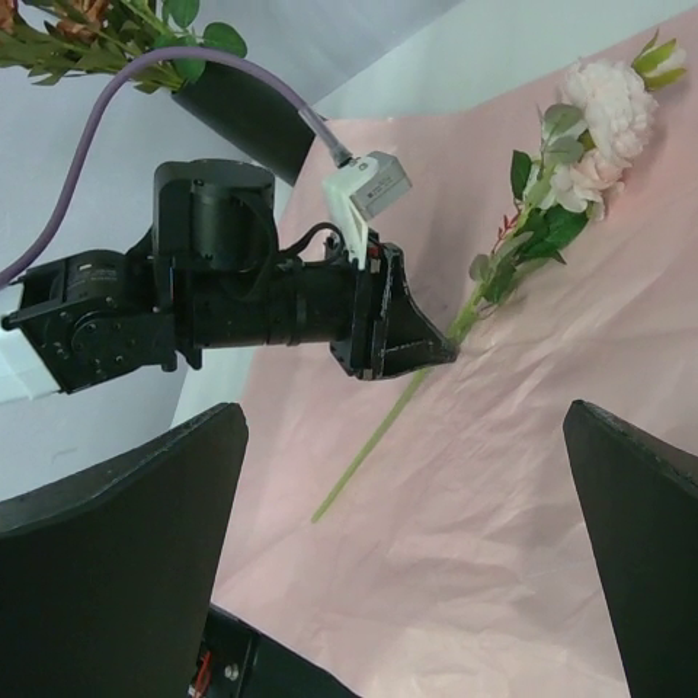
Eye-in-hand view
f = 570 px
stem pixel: (372, 436)
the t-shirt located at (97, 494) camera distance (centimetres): No t-shirt in view
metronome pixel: Not found
